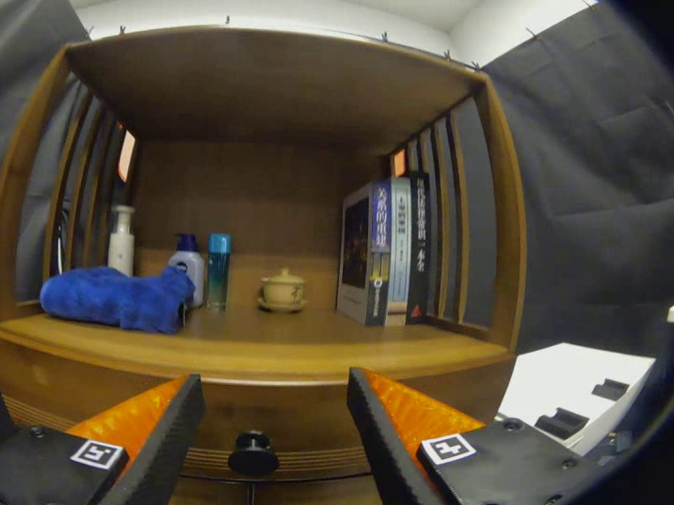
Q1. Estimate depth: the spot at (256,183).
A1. Approx. 57.2 centimeters.

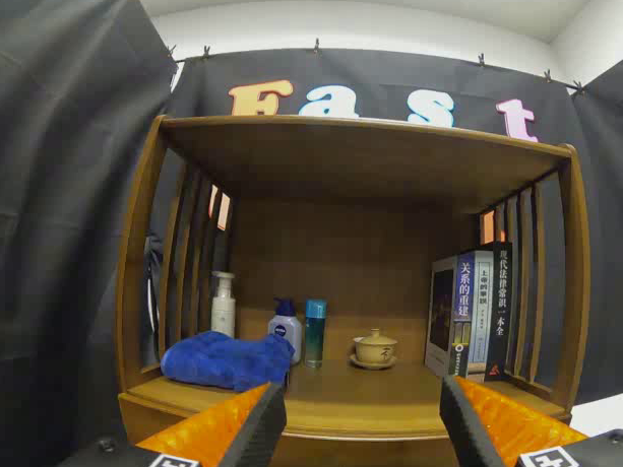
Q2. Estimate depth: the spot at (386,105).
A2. Approx. 112.4 centimeters.

